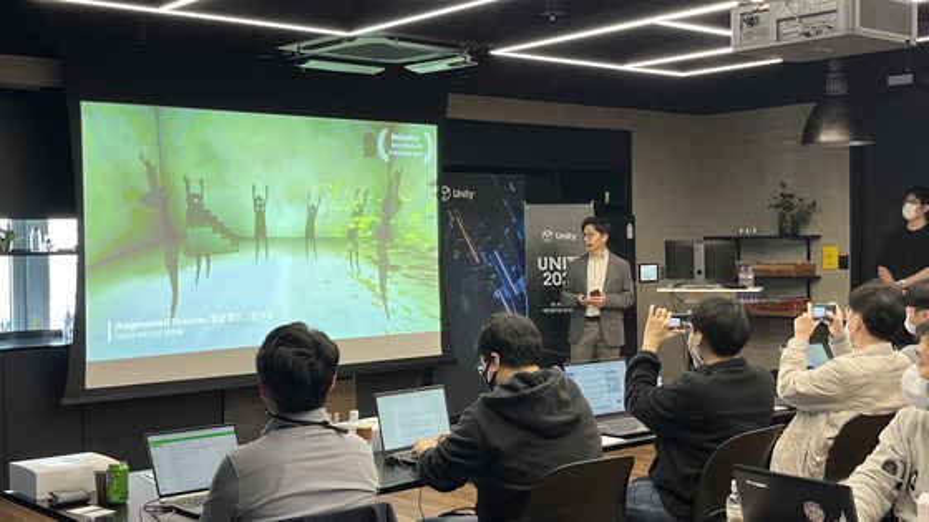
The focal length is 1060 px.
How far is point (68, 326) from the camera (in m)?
7.246
